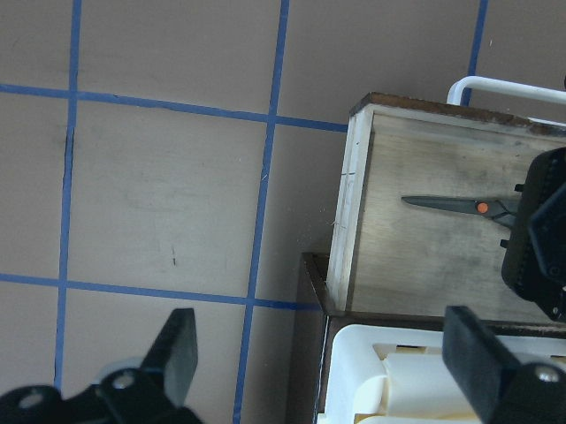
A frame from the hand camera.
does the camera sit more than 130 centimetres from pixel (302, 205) no
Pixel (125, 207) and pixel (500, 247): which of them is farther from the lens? Pixel (125, 207) is the farther one.
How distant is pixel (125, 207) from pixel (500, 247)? approx 43.3 centimetres
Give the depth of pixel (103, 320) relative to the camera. It's roughly 53.3 centimetres from the lens.
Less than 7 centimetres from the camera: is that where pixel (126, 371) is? no
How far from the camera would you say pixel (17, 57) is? Its depth is about 48.5 centimetres.
